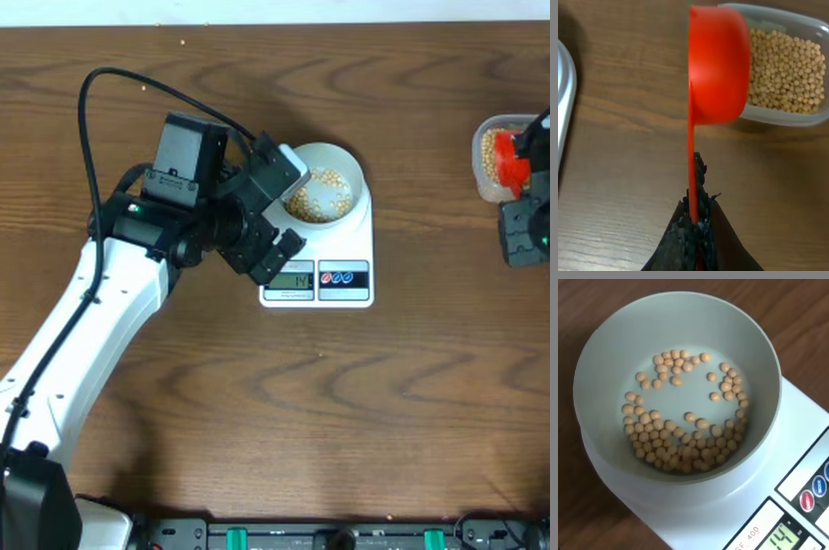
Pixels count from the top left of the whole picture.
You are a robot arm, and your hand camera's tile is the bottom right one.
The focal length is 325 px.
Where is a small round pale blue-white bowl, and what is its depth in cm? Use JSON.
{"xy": [605, 347], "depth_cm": 20.0}
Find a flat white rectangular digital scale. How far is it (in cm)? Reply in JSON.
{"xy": [695, 526], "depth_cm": 22.8}
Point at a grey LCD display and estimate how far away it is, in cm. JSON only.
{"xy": [779, 539], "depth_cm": 23.1}
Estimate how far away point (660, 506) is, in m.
0.209
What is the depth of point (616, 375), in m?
0.219
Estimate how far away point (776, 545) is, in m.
0.230
